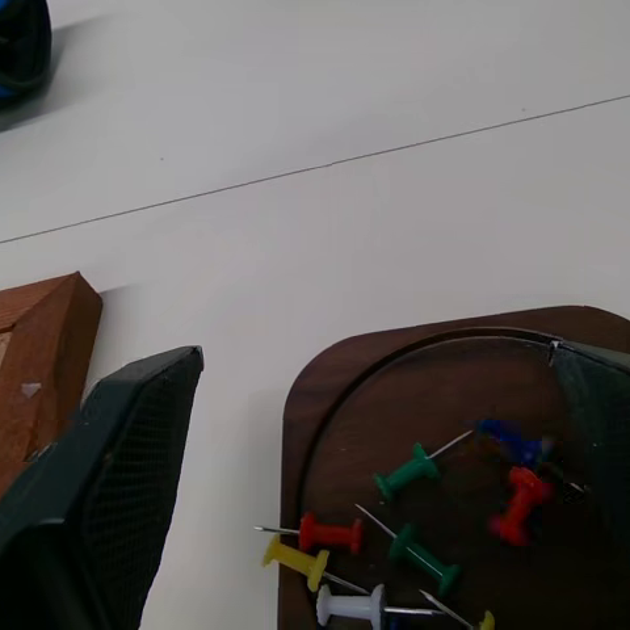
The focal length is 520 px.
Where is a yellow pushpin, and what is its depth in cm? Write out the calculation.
Location: (310, 565)
Opposite edges: (270, 545), (364, 594)
Size in pixels = sqrt((364 - 270)^2 + (594 - 545)^2) = 106 px
True size ≈ 2.5 cm
Distance = focal length * true size / size in pixels = 520 * 2.5 / 106 = 12.3 cm
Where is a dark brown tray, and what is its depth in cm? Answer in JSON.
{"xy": [389, 390], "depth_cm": 14.3}
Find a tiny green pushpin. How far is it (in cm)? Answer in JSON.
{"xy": [420, 466], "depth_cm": 12.9}
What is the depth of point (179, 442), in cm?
8.7
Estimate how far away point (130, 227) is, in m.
0.218
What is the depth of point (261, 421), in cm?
14.7
